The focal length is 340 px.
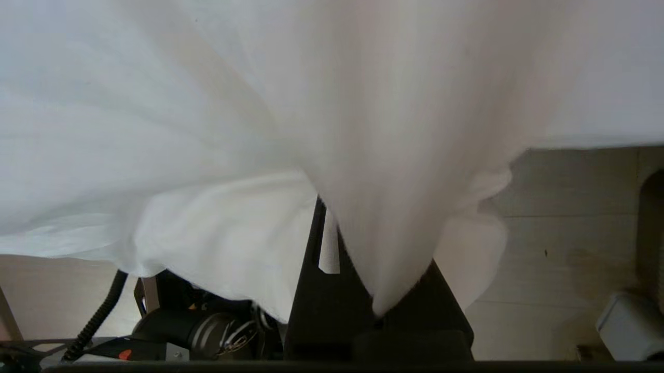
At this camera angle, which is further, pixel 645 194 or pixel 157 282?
pixel 157 282

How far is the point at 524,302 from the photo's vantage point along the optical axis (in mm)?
787

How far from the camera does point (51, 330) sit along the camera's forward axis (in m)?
1.54

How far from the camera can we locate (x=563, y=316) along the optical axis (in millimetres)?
774

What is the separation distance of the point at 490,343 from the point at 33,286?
6.237 ft

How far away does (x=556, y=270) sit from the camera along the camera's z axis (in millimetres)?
731

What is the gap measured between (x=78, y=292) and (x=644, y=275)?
1877 mm

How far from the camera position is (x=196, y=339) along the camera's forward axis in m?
0.62

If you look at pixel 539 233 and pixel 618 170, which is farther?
pixel 539 233

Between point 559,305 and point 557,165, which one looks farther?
point 559,305

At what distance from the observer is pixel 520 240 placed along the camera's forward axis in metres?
0.73

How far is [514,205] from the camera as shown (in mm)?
706

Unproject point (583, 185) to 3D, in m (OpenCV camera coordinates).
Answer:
(0.485, -0.003, 0.647)

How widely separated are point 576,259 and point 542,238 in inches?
3.26

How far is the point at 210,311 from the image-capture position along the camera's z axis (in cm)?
69.2

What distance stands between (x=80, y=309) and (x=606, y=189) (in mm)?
1908

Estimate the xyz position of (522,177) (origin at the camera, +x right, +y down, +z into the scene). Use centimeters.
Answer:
(38.3, -1.8, 68.0)
